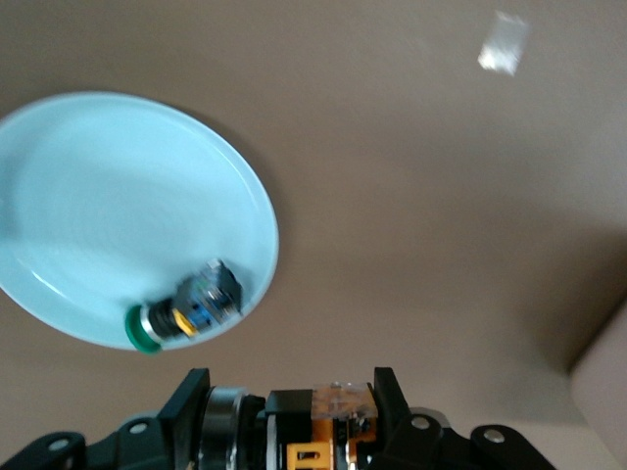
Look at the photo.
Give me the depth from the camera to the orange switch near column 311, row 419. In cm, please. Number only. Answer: 12.0
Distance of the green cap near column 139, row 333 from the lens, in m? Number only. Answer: 0.268
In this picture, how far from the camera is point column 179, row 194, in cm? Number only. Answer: 25.4
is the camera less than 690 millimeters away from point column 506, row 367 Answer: Yep
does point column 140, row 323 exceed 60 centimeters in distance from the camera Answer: Nope
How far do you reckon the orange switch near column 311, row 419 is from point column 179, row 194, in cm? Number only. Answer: 18.3
